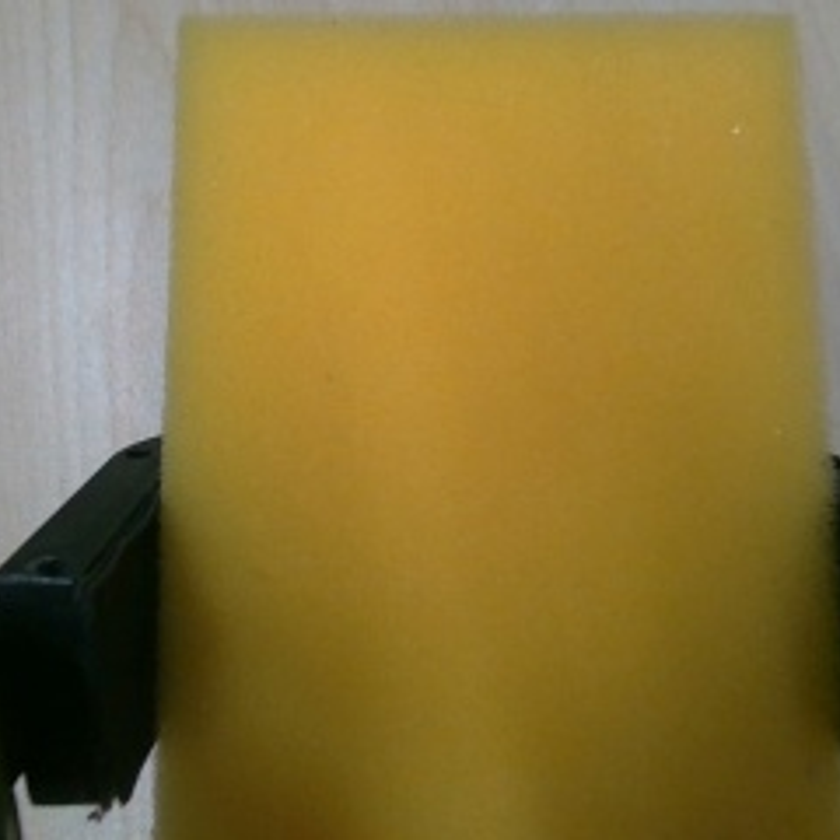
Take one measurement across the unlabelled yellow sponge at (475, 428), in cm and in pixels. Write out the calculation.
True size ≈ 6.1 cm
Opposite edges: (166, 428), (824, 428)
Size in the image = 824 - 166 = 658 px
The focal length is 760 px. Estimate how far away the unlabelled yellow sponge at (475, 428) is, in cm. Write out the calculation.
Depth = focal length · true size / size in the image = 760 · 6.1 / 658 = 7.0 cm
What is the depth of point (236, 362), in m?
0.070
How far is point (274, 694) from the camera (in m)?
0.067
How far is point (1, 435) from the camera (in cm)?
13.1
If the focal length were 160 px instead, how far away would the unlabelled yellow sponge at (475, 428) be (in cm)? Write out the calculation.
Depth = focal length · true size / size in the image = 160 · 6.1 / 658 = 1.5 cm
